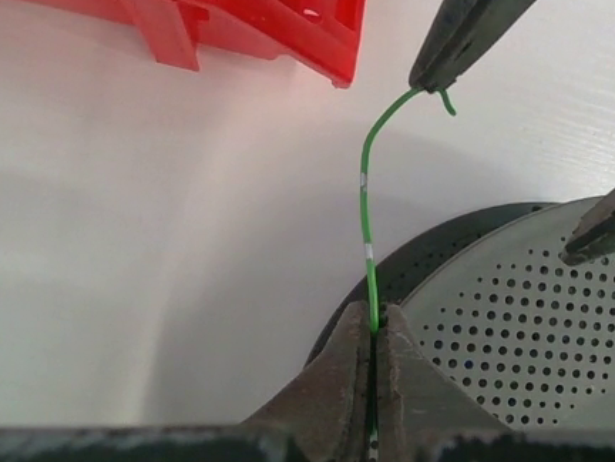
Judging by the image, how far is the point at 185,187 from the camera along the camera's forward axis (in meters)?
0.216

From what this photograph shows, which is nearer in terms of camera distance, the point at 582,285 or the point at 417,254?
the point at 582,285

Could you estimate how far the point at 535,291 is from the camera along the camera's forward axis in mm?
161

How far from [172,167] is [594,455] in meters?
0.197

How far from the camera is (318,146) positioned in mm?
221

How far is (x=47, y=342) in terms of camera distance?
0.697ft

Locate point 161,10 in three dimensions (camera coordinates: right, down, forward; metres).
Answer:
(-0.036, -0.054, 0.157)

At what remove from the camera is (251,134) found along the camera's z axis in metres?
0.218

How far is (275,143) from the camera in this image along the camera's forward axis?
0.719 feet

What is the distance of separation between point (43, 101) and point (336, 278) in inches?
4.47

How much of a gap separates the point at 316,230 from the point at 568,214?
9.0 centimetres

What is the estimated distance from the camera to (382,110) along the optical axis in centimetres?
22.3

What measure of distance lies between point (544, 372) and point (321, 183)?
0.331 feet

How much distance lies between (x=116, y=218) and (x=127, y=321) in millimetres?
35

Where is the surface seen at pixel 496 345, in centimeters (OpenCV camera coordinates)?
(5.1, 3.1, 15.9)

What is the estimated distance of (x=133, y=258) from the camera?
8.46 inches

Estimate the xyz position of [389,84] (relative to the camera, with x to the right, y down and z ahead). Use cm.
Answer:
(3.0, -5.3, 22.3)

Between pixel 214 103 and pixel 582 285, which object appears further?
pixel 214 103

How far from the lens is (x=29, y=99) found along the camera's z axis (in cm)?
21.1
